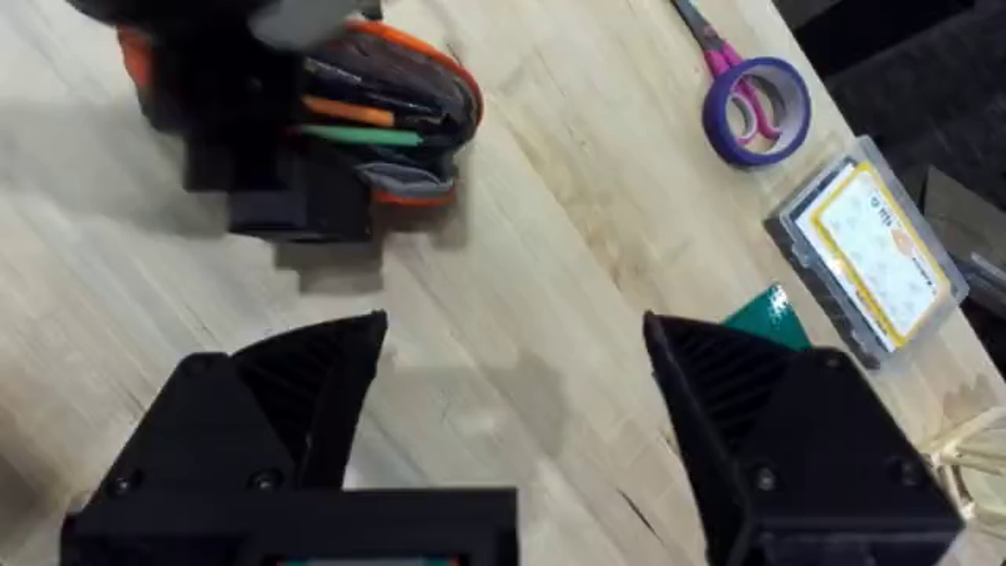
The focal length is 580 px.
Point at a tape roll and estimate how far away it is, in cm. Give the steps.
Location: (774, 76)
Endpoints: (702, 118), (810, 105)
Span in pixels = sqrt((810 - 702)**2 + (118 - 105)**2) = 109 px
Physical span ~ 10.4 cm
Depth = focal length * physical span / span in pixels = 580 * 10.4 / 109 = 55.3 cm
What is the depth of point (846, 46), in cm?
142.7
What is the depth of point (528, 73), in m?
0.49
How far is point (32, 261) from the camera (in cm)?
37.8
